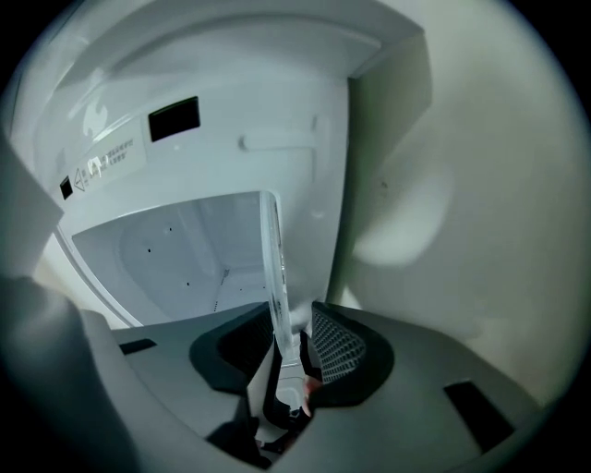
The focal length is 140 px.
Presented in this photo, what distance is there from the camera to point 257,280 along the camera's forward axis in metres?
0.359

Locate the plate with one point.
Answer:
(274, 259)

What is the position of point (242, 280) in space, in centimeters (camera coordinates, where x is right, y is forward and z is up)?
(-14.5, 35.7, -12.2)

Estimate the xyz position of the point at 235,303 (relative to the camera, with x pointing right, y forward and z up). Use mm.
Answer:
(-144, 298, -161)

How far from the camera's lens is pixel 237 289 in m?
0.333

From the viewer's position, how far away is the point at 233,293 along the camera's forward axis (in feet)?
1.058

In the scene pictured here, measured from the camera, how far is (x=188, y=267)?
0.259 meters

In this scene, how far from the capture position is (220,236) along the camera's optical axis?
1.072 feet

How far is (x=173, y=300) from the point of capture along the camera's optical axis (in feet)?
0.633

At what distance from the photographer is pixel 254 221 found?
1.077 feet

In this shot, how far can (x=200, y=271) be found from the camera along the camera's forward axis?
0.297m
